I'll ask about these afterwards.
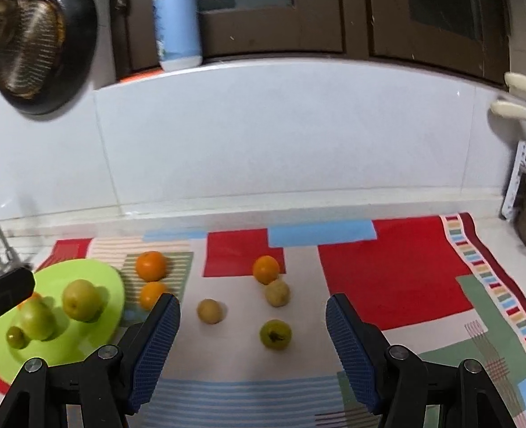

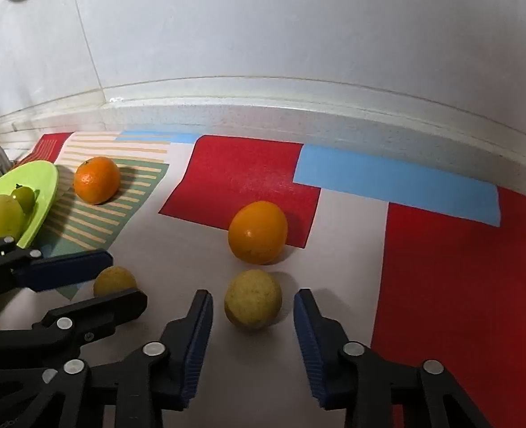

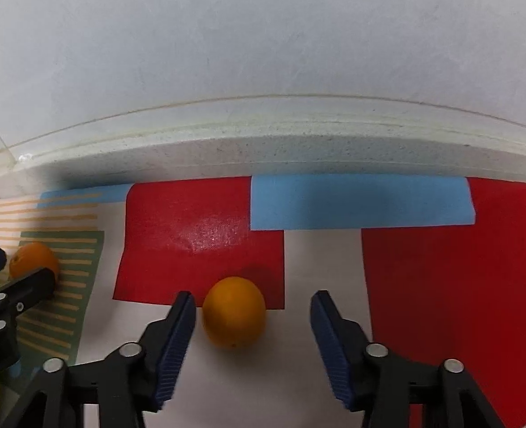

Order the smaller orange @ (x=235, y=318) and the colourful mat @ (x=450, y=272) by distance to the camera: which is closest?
smaller orange
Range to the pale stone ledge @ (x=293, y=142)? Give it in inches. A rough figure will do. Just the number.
7
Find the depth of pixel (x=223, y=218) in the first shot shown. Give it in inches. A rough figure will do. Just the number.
16
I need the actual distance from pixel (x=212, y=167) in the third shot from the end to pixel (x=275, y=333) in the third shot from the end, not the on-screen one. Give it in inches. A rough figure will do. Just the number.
10
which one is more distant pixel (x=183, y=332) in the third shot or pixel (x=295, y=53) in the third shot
pixel (x=295, y=53) in the third shot
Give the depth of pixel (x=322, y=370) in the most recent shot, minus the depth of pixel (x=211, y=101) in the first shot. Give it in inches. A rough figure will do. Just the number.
-8
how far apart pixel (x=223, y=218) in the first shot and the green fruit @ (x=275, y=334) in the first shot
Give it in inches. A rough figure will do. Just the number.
8
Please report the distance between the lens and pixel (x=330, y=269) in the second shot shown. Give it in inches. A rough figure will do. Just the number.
6
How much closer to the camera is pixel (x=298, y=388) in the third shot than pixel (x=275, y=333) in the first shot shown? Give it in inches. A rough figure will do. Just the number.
5
